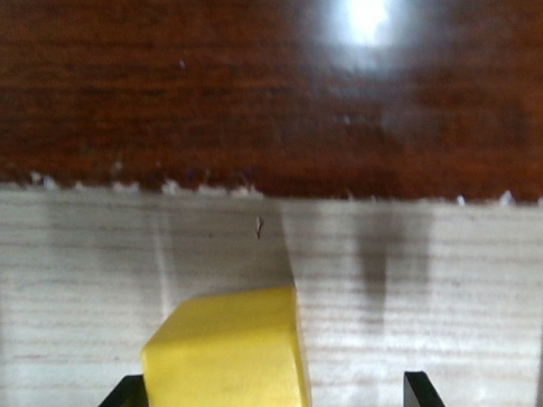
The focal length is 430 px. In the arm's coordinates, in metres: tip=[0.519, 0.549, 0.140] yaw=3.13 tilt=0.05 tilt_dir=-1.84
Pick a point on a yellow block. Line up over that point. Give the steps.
Yellow block: at (233, 398)
Where the gripper would land: (276, 380)
Error right in the image: about -0.012 m
Error up in the image: about 0.009 m, after correcting for the viewing angle (in raw pixels, the point is below the landing spot)
Image right, in the arm's axes = (cos(yaw), sin(yaw)) = (cos(3.13), sin(3.13)) = (-1.000, 0.012)
Image up, in the arm's axes = (-sin(yaw), cos(yaw)) = (-0.012, -1.000)
Move = error right * image right + error up * image up = -0.012 * (-1.000, 0.012) + 0.009 * (-0.012, -1.000) = (0.012, -0.009) m
New position = tip + move = (0.519, 0.549) + (0.012, -0.009) = (0.531, 0.540) m
Distance to move = sqrt(0.012^2 + (-0.009)^2) = 0.015 m
Lined up already (within 0.02 m)? 0.015 < 0.02, so yes
